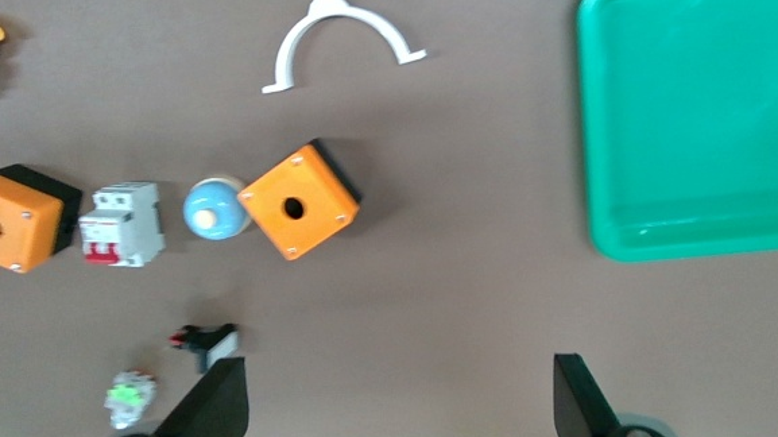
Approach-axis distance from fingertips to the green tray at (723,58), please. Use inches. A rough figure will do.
Roughly 12 inches.
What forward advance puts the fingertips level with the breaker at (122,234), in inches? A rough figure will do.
The breaker at (122,234): 13 inches.
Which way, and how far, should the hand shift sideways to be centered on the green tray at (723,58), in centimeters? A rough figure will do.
Maybe 27 centimeters right.
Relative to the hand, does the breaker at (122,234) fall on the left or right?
Left, as far as I can tell.
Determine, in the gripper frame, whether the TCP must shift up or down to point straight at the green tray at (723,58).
Shift up.
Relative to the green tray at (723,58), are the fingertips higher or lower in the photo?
In the photo, the fingertips appear lower than the green tray at (723,58).
